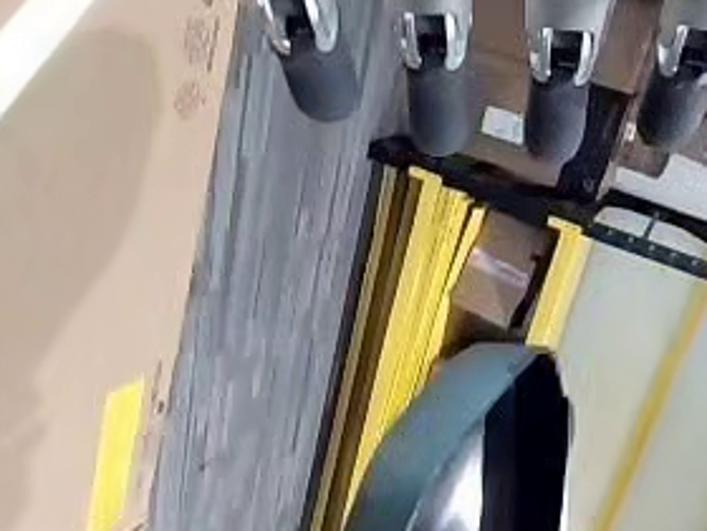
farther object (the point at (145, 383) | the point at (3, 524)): the point at (145, 383)
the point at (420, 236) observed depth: 2.065 m
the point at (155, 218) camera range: 0.450 m
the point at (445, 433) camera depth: 0.259 m
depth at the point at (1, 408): 0.387 m
